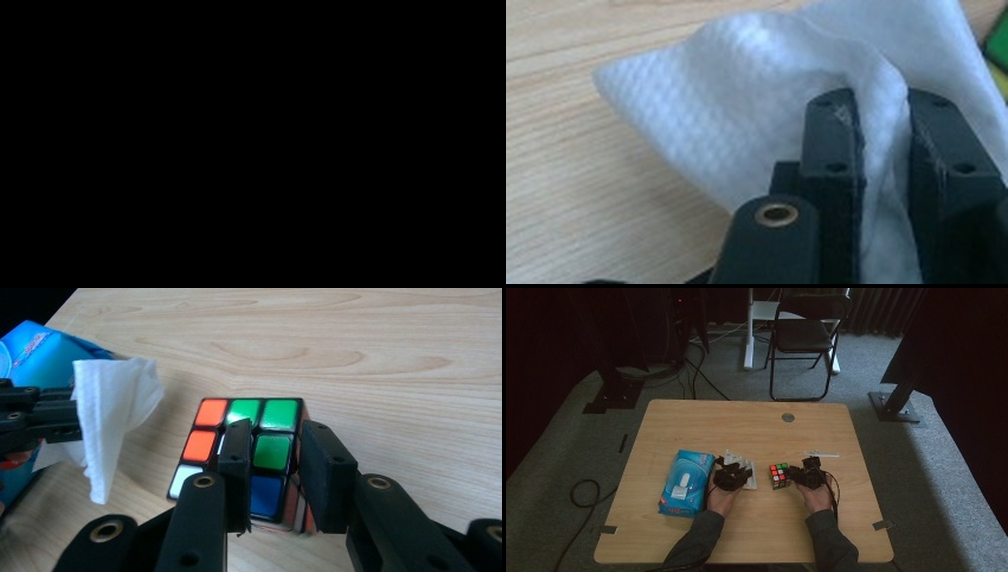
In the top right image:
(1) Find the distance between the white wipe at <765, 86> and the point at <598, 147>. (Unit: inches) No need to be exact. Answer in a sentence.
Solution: A straight line from the white wipe at <765, 86> to the point at <598, 147> would be 3 in long.
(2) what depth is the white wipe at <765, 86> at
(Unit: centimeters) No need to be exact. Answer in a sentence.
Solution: Looking through the camera, the white wipe at <765, 86> is about 10 cm away.
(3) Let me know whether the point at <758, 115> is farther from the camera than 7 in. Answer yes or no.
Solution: No.
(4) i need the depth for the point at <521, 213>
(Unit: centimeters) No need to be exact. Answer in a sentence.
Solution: The distance between the lens and the point at <521, 213> is 15 cm.
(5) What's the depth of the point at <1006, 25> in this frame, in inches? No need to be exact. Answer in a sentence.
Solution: The point at <1006, 25> sits 5 in from the camera.
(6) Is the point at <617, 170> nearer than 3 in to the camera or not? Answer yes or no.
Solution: No.
